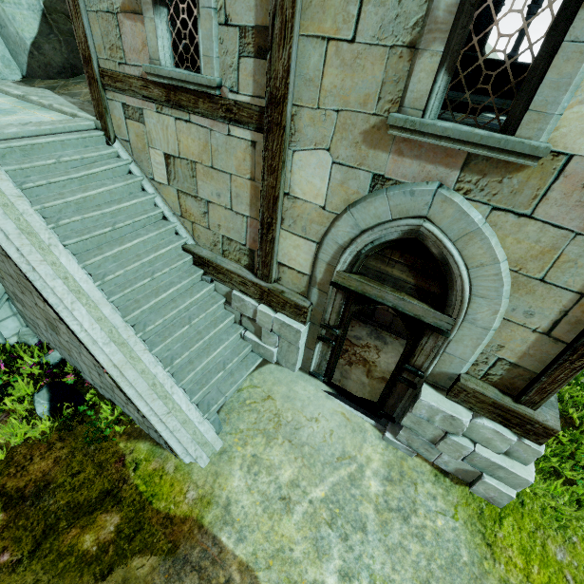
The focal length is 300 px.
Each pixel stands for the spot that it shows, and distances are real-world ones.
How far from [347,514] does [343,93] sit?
5.70 m

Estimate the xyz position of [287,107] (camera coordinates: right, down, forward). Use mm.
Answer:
(-61, -2299, 3777)

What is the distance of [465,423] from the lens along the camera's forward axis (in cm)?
431

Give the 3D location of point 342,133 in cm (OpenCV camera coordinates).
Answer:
(61, -192, 368)

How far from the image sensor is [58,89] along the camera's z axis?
7.57m

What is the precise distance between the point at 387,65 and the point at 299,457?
554 cm

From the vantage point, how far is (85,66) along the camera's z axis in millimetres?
5286

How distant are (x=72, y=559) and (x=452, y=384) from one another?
219 inches

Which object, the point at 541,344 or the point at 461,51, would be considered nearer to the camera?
the point at 461,51

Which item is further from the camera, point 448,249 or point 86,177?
point 86,177

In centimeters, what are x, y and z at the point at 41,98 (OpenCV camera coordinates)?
(-560, -433, 672)

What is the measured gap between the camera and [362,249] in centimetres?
422

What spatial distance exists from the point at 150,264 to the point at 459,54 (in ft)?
17.6

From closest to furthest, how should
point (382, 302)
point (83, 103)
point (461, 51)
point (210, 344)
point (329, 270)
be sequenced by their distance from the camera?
point (461, 51), point (382, 302), point (329, 270), point (210, 344), point (83, 103)

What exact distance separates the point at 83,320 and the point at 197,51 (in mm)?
6201

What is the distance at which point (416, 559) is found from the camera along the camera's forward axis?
4.25 meters

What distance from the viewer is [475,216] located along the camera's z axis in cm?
334

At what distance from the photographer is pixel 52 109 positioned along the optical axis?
6.42 meters

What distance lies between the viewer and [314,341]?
570 cm

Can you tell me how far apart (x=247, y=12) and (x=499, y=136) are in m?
3.17

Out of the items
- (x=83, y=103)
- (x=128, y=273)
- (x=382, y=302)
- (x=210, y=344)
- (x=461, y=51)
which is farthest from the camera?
(x=83, y=103)

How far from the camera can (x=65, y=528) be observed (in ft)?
13.3

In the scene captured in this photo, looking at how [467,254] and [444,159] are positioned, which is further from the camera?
[467,254]
